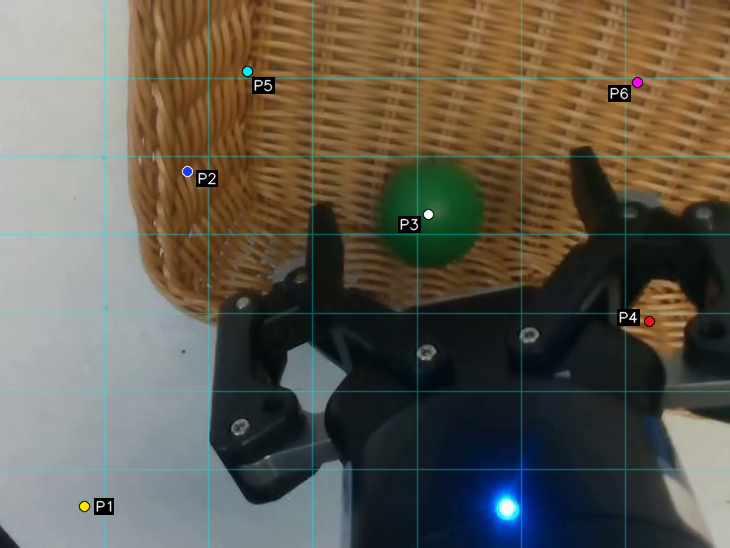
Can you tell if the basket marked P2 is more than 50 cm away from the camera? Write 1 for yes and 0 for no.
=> 0
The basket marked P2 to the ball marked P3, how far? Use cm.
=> ~9.6 cm
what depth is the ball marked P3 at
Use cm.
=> The camera is 27.9 cm from the ball marked P3.
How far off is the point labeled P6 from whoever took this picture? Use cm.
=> About 28.0 cm from the camera.
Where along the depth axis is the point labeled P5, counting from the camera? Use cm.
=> 27.9 cm or so.
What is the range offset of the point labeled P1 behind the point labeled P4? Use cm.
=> 12.7 cm behind.
